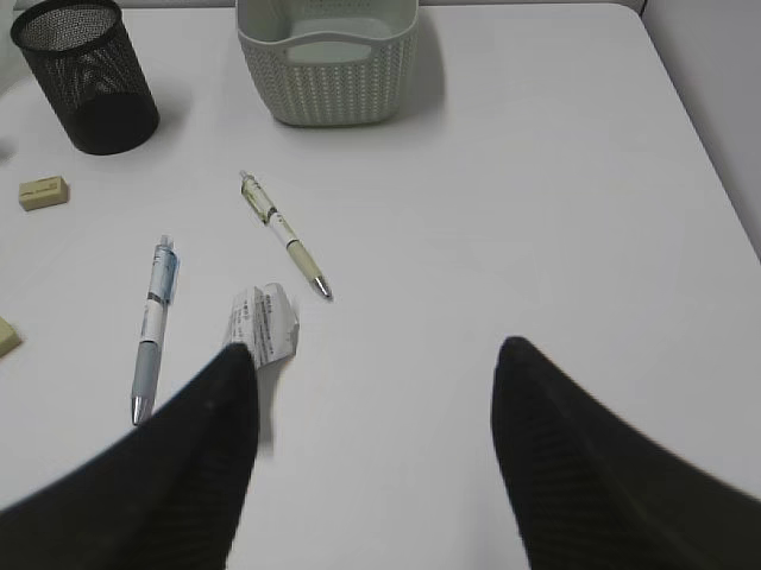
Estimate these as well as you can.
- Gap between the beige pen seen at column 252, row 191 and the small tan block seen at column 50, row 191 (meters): 0.137
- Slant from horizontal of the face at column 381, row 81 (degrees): 81
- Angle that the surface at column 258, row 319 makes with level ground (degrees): 71
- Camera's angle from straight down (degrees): 35
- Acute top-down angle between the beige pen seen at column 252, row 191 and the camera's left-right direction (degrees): 57
